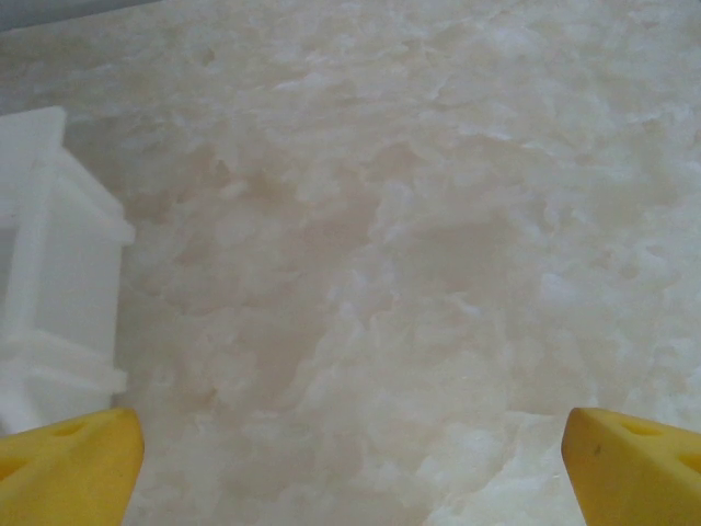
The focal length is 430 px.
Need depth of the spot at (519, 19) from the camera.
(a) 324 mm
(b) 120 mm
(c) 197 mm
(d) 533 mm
(a) 324 mm
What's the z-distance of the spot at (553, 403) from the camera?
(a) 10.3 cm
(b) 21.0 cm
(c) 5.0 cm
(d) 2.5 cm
(b) 21.0 cm
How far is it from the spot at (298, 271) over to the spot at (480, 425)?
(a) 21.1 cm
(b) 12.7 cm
(b) 12.7 cm
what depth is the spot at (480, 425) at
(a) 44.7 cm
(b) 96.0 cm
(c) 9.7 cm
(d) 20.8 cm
(d) 20.8 cm
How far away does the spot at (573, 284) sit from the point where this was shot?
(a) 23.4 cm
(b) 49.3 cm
(a) 23.4 cm
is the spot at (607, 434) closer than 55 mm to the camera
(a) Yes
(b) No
(b) No
